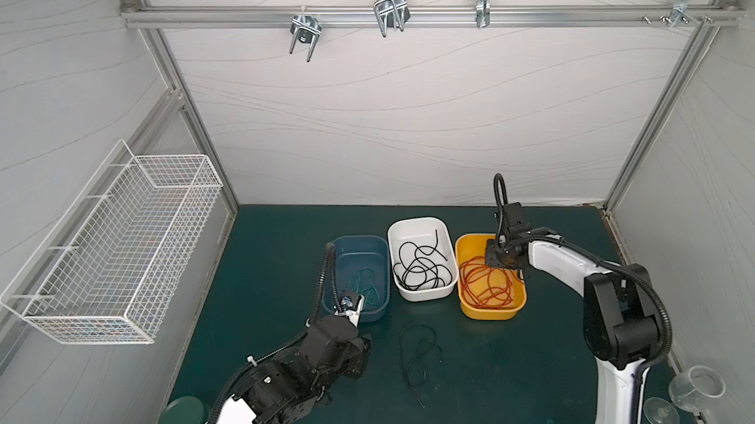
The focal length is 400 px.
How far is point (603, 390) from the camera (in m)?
0.63
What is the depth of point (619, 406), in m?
0.61
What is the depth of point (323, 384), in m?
0.57
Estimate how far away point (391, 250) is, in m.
1.05
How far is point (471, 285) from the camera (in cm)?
103.2
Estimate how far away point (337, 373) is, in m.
0.57
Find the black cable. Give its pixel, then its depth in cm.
(406, 355), 93.9 cm
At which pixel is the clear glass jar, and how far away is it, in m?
(682, 391), 0.732 m
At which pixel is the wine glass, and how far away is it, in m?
(660, 413), 0.835 m
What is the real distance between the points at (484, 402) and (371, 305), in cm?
35.8
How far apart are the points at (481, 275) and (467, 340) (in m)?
0.17
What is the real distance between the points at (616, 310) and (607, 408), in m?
0.19
